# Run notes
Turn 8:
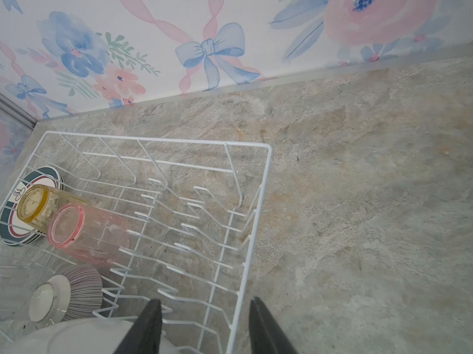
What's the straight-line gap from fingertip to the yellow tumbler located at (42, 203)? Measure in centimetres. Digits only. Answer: 38.2
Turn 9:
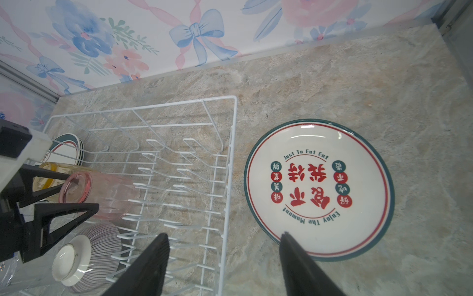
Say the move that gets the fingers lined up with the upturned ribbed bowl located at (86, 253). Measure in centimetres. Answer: left 22.6 and down 18.5
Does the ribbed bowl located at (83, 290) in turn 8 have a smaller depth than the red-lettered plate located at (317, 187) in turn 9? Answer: No.
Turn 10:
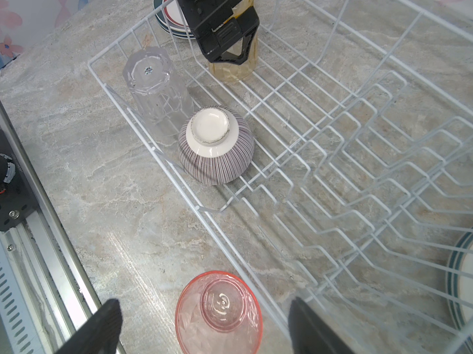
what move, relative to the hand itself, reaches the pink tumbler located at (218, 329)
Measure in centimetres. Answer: right 2.1, down 19.7 and forward 11.5
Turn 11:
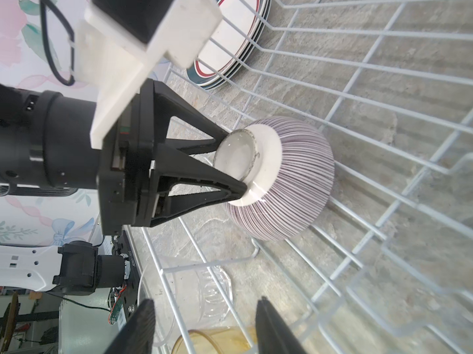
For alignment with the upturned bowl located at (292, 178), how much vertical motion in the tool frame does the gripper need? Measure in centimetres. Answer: up 1.7
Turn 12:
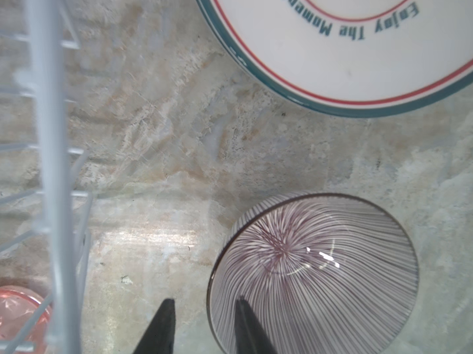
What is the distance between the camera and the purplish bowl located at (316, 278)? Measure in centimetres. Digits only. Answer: 15.1
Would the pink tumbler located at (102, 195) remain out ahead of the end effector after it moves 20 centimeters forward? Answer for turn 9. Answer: No.
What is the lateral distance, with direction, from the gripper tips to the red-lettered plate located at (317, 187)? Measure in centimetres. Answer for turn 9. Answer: right 15.1
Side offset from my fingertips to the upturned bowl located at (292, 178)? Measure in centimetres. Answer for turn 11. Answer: right 6.7
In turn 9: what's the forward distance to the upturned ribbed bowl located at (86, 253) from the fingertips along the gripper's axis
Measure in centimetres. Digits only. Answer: 11.4
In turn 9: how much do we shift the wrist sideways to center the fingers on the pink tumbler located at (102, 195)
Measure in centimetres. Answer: left 21.1
